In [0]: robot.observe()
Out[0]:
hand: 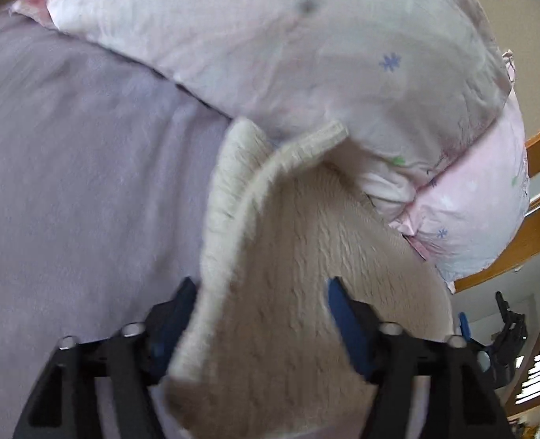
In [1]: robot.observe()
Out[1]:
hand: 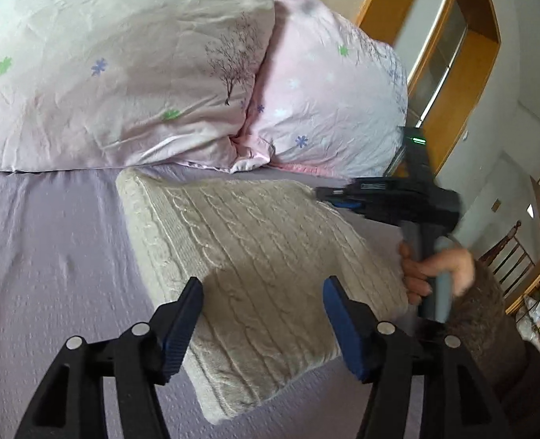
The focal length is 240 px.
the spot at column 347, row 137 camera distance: 48.8 cm
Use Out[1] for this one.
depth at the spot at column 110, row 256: 18.4 cm
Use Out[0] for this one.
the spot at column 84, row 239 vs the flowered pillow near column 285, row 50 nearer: the spot at column 84, row 239
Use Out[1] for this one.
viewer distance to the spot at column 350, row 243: 24.2 cm
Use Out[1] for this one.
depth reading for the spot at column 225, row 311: 13.6 cm
